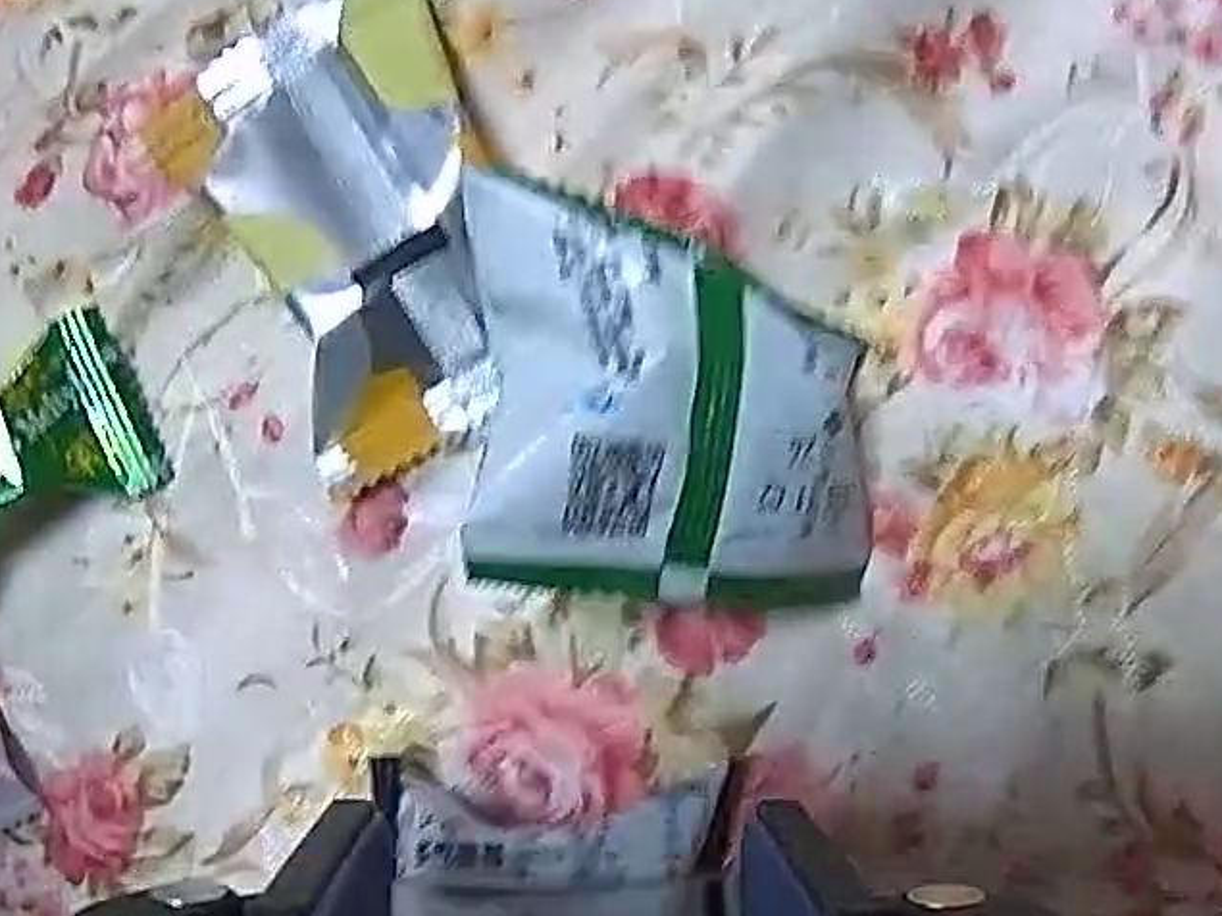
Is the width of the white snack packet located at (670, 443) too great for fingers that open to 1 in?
yes

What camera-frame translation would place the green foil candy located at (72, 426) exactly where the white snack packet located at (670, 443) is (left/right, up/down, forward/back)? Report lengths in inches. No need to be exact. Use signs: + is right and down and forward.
[4, 0, -2]

